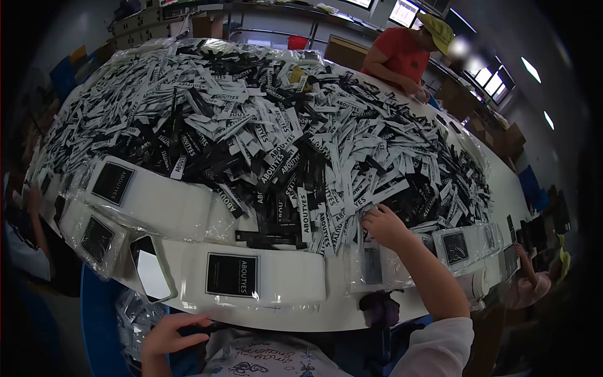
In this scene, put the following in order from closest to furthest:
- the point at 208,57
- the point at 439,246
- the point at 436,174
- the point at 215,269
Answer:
the point at 215,269, the point at 439,246, the point at 436,174, the point at 208,57

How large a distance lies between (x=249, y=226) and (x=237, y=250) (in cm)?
6.8

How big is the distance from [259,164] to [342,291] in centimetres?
34.2

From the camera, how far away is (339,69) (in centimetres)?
79.9

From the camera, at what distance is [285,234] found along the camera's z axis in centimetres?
42.1

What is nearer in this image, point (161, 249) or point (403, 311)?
point (161, 249)

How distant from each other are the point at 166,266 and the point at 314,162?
1.402ft

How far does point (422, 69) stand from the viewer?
35.26 inches

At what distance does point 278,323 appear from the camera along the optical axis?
0.314 metres

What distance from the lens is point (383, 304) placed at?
352 mm

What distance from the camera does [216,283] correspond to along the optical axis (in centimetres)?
31.6

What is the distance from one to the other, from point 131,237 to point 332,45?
103.27 inches

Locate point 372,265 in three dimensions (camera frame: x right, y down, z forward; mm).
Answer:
(169, 178, 394)

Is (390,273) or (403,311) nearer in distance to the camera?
(390,273)

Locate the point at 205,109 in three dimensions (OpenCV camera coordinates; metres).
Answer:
(-0.242, -0.203, 0.431)

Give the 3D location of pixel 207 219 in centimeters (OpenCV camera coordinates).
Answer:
(-18.8, 6.7, 36.6)

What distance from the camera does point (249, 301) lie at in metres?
0.316

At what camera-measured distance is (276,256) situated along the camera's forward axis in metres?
0.362

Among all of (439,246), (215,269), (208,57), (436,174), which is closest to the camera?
(215,269)

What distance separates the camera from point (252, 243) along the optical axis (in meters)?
0.380

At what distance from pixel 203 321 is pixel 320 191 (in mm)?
372

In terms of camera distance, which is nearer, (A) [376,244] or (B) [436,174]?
(A) [376,244]

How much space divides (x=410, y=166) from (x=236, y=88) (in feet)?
1.800
